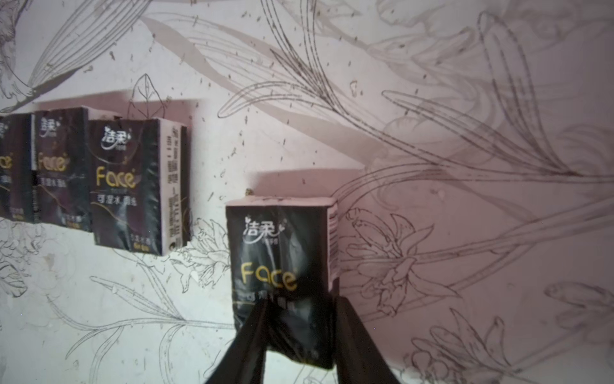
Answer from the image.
(1) Pushing the box at (135, 155) from its left side in the image, would it travel toward the edge or the middle of the photo?
a. the edge
b. the middle
Solution: b
(2) Which half, bottom or top, does the box at (135, 155) occupy after the frame is given a three-quarter turn anticlockwise?
a. top
b. bottom
Solution: a
